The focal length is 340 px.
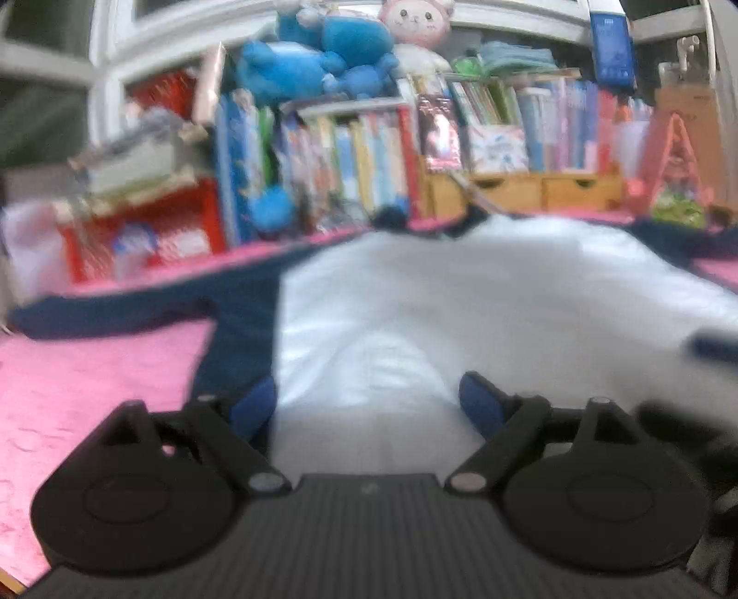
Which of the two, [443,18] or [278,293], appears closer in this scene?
[278,293]

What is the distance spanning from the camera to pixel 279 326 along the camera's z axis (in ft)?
0.71

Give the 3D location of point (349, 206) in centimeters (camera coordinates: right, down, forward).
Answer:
(-3.7, -16.4, 60.4)

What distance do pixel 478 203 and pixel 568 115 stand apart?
35.1 cm

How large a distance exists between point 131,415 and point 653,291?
0.33 meters

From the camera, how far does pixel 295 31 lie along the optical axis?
50.2 centimetres

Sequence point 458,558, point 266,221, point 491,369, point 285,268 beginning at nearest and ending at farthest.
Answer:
point 458,558, point 491,369, point 285,268, point 266,221

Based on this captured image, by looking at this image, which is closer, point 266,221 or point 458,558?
point 458,558

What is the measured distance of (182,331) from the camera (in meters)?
0.26

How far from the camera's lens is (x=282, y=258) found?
36.7 centimetres

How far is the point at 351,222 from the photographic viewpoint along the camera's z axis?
0.59 meters

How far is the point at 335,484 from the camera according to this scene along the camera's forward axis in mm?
60

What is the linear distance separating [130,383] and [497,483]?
22.6 centimetres

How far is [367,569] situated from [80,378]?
0.27 m

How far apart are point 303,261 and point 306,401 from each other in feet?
0.73

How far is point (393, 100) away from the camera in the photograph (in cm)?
55.5

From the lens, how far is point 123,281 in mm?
505

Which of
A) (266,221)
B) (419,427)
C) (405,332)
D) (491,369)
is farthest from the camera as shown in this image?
(266,221)

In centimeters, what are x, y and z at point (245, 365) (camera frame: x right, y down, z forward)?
(-6.7, 3.6, 17.5)

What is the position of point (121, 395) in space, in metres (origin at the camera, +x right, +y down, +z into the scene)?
(-0.159, 0.062, 0.172)

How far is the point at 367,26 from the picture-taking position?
1.635ft

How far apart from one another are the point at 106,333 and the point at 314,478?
325 mm

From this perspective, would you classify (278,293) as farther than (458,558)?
Yes
